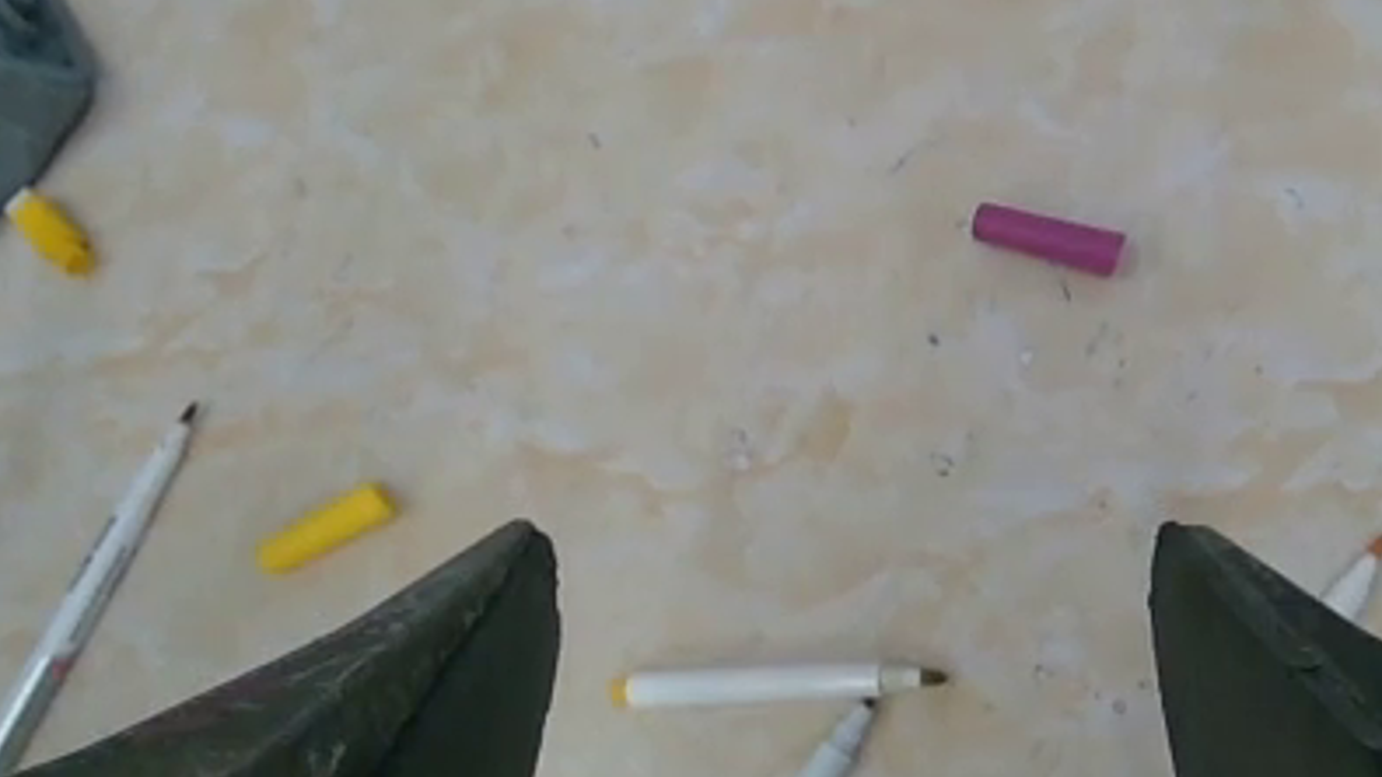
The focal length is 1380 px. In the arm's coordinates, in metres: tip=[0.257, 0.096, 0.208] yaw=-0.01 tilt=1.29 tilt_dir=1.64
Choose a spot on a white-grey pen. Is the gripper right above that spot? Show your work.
White-grey pen: pixel (110, 554)
Spot straight below the gripper: (1079, 763)
Gap right in the picture ~ -0.290 m
Gap up in the picture ~ 0.068 m
Picture right, in the arm's axes = (cos(yaw), sin(yaw)) = (cos(-0.01), sin(-0.01)) = (1.000, -0.010)
Picture up, in the arm's axes = (-sin(yaw), cos(yaw)) = (0.010, 1.000)
Move = gap right * picture right + gap up * picture up = -0.290 * (1.000, -0.010) + 0.068 * (0.010, 1.000) = (-0.289, 0.071) m
New position = tip + move = (0.257, 0.096) + (-0.289, 0.071) = (-0.032, 0.167) m
Distance to move = sqrt((-0.289)**2 + 0.071**2) = 0.298 m
Lined up (within 0.02 m)? 0.298 >= 0.02, so no
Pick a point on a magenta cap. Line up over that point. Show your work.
Magenta cap: pixel (1012, 229)
Spot straight below the gripper: (1079, 763)
Gap right in the picture ~ -0.008 m
Gap up in the picture ~ 0.137 m
Picture right, in the arm's axes = (cos(yaw), sin(yaw)) = (cos(-0.01), sin(-0.01)) = (1.000, -0.010)
Picture up, in the arm's axes = (-sin(yaw), cos(yaw)) = (0.010, 1.000)
Move = gap right * picture right + gap up * picture up = -0.008 * (1.000, -0.010) + 0.137 * (0.010, 1.000) = (-0.007, 0.137) m
New position = tip + move = (0.257, 0.096) + (-0.007, 0.137) = (0.250, 0.233) m
Distance to move = sqrt((-0.007)**2 + 0.137**2) = 0.137 m
Lined up before the move (within 0.02 m)? 0.137 >= 0.02, so no
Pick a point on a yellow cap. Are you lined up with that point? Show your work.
Yellow cap: pixel (358, 509)
Spot straight below the gripper: (1079, 763)
Gap right in the picture ~ -0.201 m
Gap up in the picture ~ 0.074 m
Picture right, in the arm's axes = (cos(yaw), sin(yaw)) = (cos(-0.01), sin(-0.01)) = (1.000, -0.010)
Picture up, in the arm's axes = (-sin(yaw), cos(yaw)) = (0.010, 1.000)
Move = gap right * picture right + gap up * picture up = -0.201 * (1.000, -0.010) + 0.074 * (0.010, 1.000) = (-0.200, 0.076) m
New position = tip + move = (0.257, 0.096) + (-0.200, 0.076) = (0.057, 0.172) m
Distance to move = sqrt((-0.200)**2 + 0.076**2) = 0.214 m
Lined up (within 0.02 m)? 0.214 >= 0.02, so no
